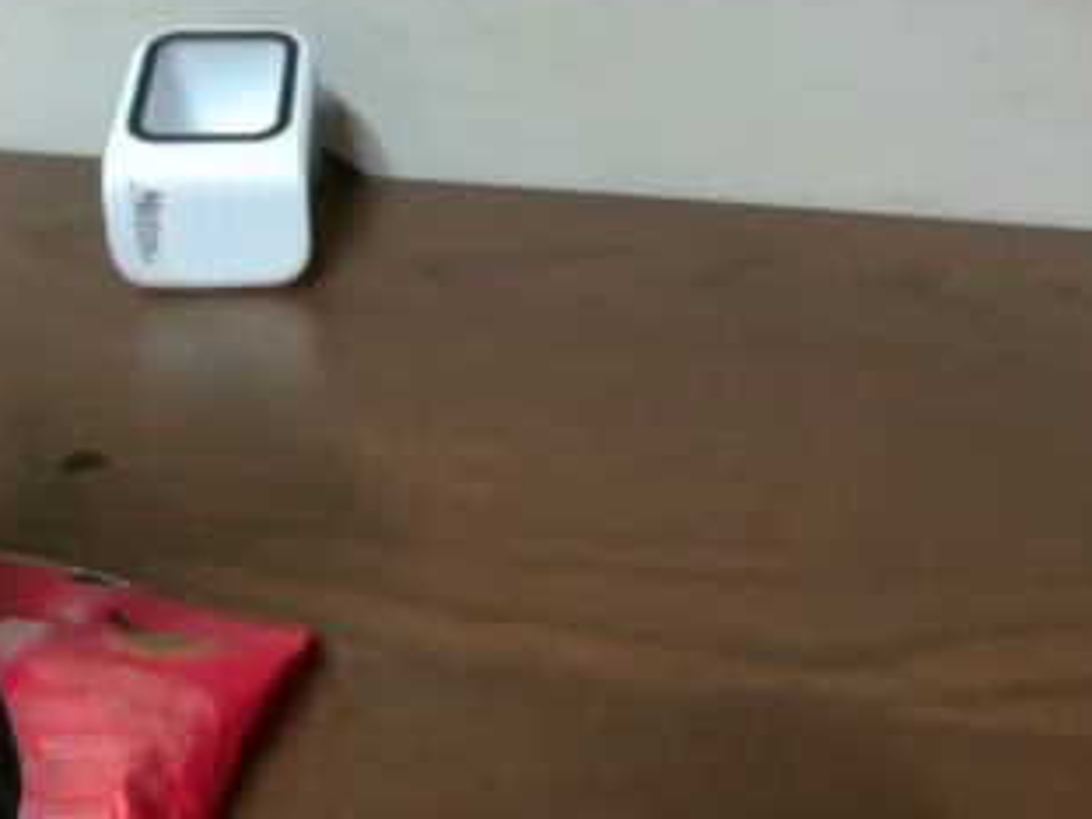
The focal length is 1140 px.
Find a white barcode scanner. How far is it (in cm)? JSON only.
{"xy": [208, 159], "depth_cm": 47.8}
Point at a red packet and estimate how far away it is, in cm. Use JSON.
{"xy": [138, 677], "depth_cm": 27.1}
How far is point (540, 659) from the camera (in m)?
0.322
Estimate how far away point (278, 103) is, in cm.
51.0
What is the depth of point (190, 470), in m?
0.393
